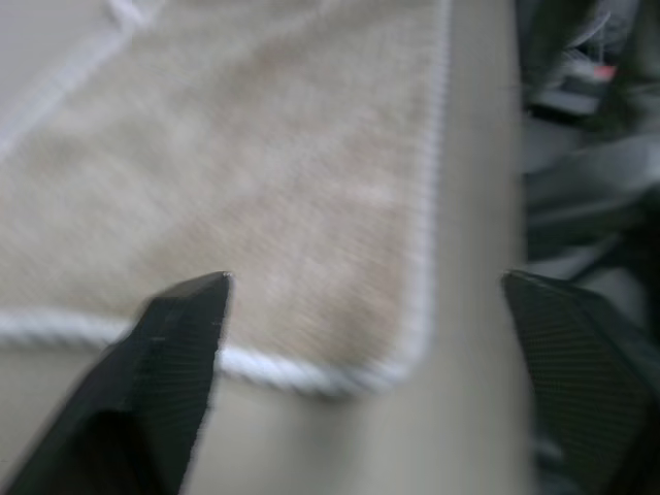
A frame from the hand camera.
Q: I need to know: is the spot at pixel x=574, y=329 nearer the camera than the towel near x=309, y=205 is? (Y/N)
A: Y
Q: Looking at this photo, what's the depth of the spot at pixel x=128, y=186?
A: 19.4 centimeters
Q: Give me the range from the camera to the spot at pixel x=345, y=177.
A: 19.4 centimeters
